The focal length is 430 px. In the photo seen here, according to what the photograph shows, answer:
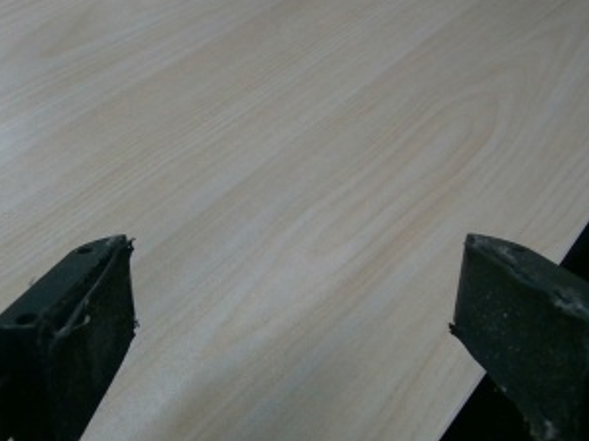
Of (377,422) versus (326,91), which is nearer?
(377,422)

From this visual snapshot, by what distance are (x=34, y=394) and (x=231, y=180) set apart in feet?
0.40

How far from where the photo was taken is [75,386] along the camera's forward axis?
0.219 feet

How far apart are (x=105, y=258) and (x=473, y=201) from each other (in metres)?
0.14

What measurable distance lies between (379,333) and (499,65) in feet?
0.51

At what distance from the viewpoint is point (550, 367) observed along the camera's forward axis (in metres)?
0.07

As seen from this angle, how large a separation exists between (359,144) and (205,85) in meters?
0.08

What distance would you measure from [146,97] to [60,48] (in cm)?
6.8

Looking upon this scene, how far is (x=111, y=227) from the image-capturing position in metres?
0.16

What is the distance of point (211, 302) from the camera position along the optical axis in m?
0.14

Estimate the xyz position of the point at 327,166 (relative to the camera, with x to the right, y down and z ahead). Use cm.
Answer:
(1.3, -2.2, 17.8)

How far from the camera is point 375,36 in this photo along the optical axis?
23.0 cm

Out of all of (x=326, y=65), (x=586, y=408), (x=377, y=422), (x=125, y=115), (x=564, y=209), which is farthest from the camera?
(x=326, y=65)

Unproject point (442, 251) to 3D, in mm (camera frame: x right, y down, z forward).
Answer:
(52, 11, 156)

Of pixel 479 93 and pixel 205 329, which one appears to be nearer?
pixel 205 329

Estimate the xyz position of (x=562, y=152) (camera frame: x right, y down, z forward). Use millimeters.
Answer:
(111, -28, 186)

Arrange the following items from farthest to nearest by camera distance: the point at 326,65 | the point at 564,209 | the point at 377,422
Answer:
1. the point at 326,65
2. the point at 564,209
3. the point at 377,422

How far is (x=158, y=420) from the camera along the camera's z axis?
120 millimetres

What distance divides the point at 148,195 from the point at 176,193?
1.1 cm

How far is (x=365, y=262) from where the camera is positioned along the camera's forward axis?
0.15 metres

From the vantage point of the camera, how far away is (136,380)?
0.413 ft

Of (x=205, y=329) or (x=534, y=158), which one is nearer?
(x=205, y=329)

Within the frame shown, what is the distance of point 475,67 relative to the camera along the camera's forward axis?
217 mm
